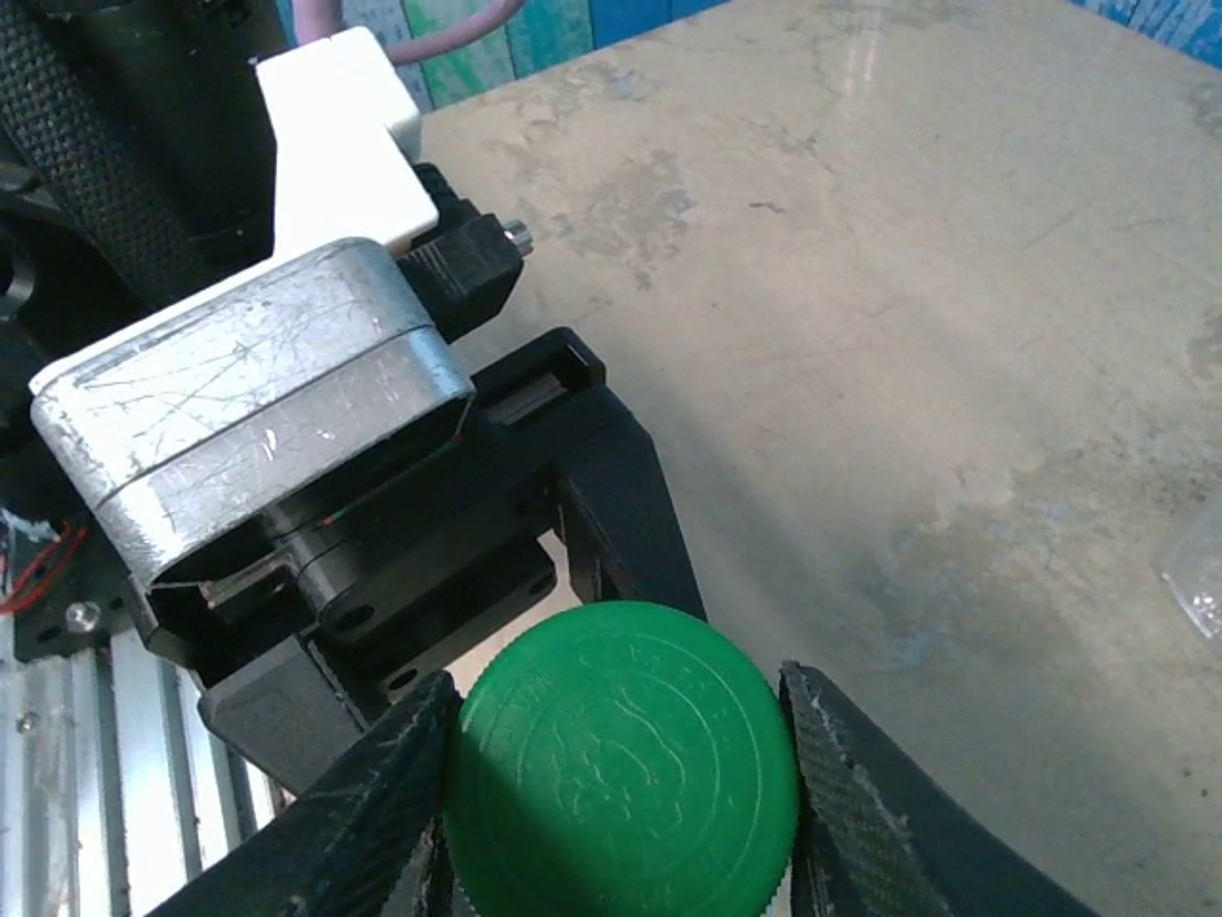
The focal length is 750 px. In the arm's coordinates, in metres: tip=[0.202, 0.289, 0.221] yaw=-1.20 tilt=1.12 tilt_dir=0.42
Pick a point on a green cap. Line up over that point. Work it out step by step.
Green cap: pixel (621, 778)
Where the gripper would land: (622, 709)
Gap right in the picture ≈ 0.001 m
Gap up in the picture ≈ -0.011 m
Picture right, in the arm's axes = (cos(yaw), sin(yaw)) = (cos(-1.20), sin(-1.20)) = (0.362, -0.932)
Picture up, in the arm's axes = (-sin(yaw), cos(yaw)) = (0.932, 0.362)
Move = gap right × picture right + gap up × picture up = 0.001 × (0.362, -0.932) + (-0.011) × (0.932, 0.362) = (-0.010, -0.005) m
New position = tip + move = (0.202, 0.289) + (-0.010, -0.005) = (0.192, 0.284) m
Distance to move = √((-0.010)² + (-0.005)²) = 0.011 m
Lined up before the move (within 0.02 m)? 0.011 < 0.02, so yes
